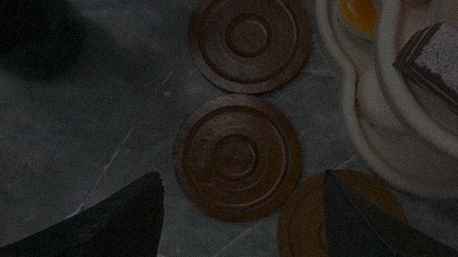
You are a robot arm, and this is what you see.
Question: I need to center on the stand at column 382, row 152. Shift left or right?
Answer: right

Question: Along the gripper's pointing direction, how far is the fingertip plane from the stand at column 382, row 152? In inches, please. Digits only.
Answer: 5.5

